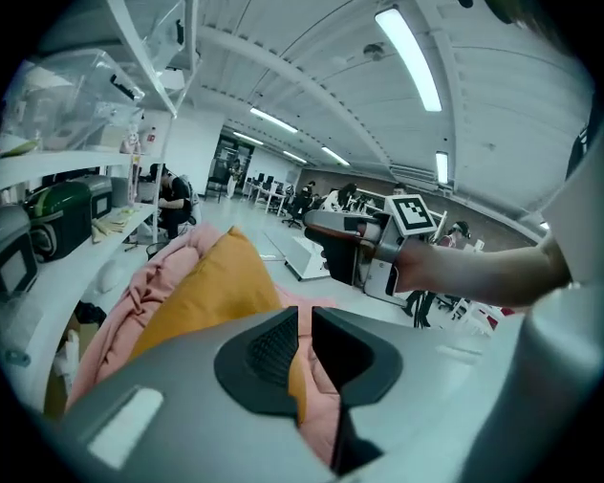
Q1. Tell me how far into the scene the spot at (x=327, y=204) sits, measured from the camera.
A. 1.24 m
B. 2.32 m
C. 4.35 m
A1. B

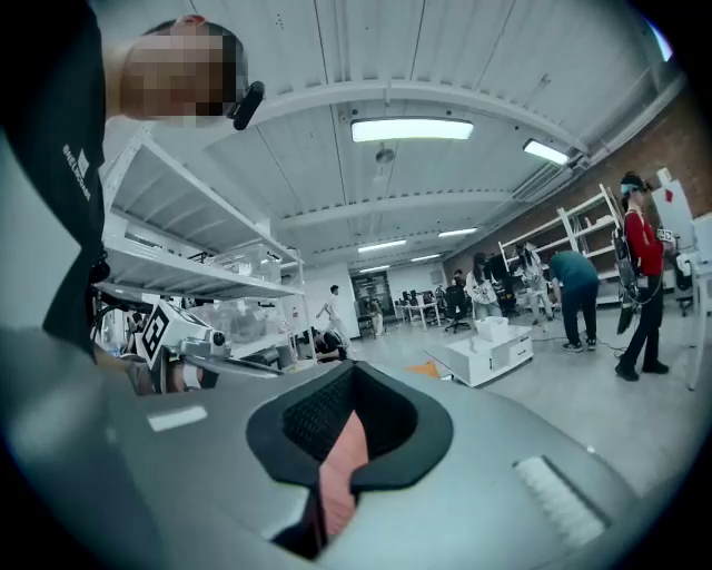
Q2. Tell me how far into the scene the spot at (x=349, y=297) sits, measured from the camera.
A. 5.01 m
B. 2.96 m
C. 1.75 m
A2. A

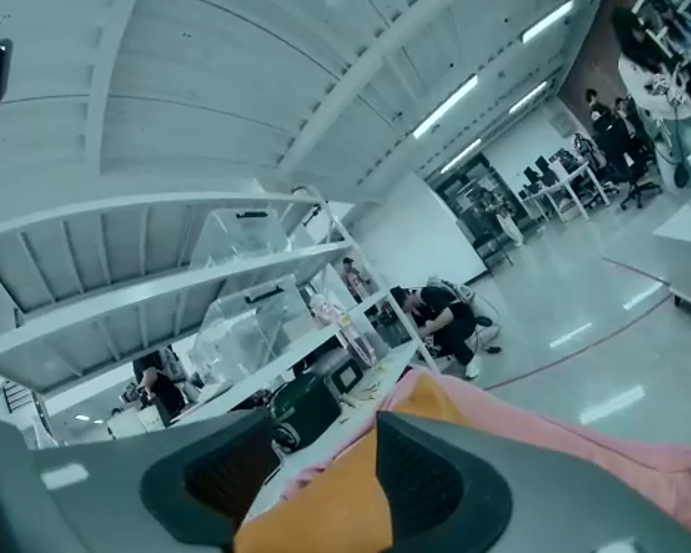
Q3. Tell me how far into the scene the spot at (x=512, y=354) sits, measured from the camera.
A. 1.51 m
B. 2.54 m
A3. A

